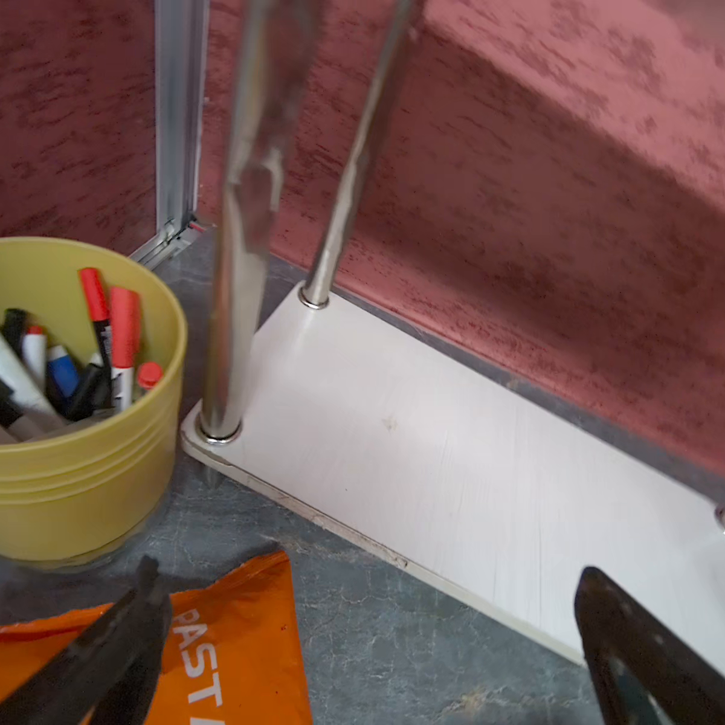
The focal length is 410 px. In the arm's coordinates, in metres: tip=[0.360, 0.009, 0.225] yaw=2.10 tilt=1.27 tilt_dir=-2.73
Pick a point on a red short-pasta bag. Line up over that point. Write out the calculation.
Red short-pasta bag: pixel (233, 663)
Going straight down, the gripper lands at: (250, 703)
Offset right in the image ≈ -0.011 m
Offset up in the image ≈ 0.016 m
Image right, in the arm's axes = (cos(yaw), sin(yaw)) = (cos(2.10), sin(2.10)) = (-0.505, 0.863)
Image up, in the arm's axes = (-sin(yaw), cos(yaw)) = (-0.863, -0.505)
Move = offset right × image right + offset up × image up = -0.011 × (-0.505, 0.863) + 0.016 × (-0.863, -0.505) = (-0.008, -0.018) m
Target = tip + move = (0.360, 0.009) + (-0.008, -0.018) = (0.352, -0.009) m
Length of the move = √((-0.008)² + (-0.018)²) = 0.01970 m
Lined up to begin with (within 0.02 m)? 0.01970 < 0.02, so yes
